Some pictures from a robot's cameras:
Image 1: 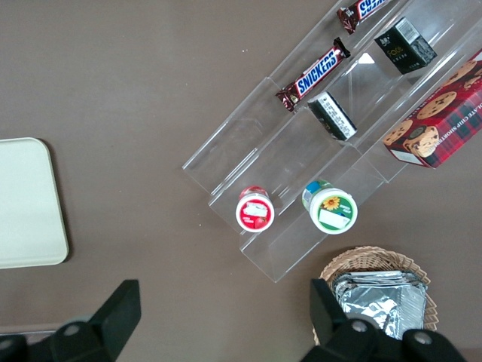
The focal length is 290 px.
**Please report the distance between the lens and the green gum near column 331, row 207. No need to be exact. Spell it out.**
three hundred forty-six millimetres

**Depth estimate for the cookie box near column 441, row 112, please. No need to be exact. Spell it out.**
three hundred thirty-seven millimetres

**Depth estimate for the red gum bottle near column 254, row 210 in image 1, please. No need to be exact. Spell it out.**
four hundred eleven millimetres

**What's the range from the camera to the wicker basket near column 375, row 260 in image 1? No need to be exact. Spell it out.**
five hundred sixty millimetres

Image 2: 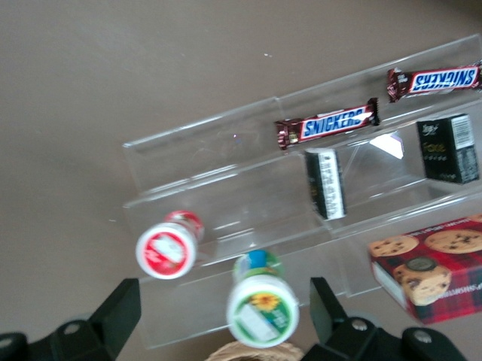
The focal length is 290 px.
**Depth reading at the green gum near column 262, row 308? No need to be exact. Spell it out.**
two hundred twenty-seven millimetres

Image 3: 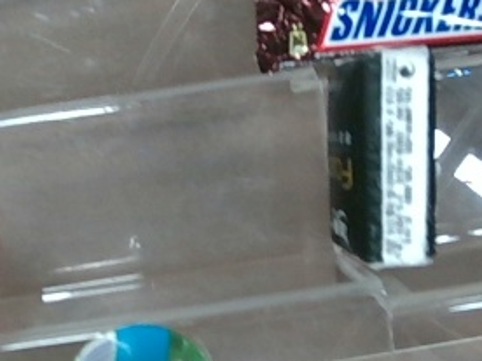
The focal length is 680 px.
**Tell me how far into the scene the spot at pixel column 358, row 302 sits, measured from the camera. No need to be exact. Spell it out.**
two hundred forty millimetres

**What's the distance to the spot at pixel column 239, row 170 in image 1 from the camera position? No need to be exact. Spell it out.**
five hundred seventy-five millimetres

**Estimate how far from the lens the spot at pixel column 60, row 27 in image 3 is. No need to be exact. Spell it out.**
three hundred fifty-nine millimetres

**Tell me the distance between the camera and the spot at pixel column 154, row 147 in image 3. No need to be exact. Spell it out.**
three hundred sixty-five millimetres

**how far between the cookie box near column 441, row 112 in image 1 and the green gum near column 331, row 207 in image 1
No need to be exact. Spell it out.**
one hundred seventy millimetres

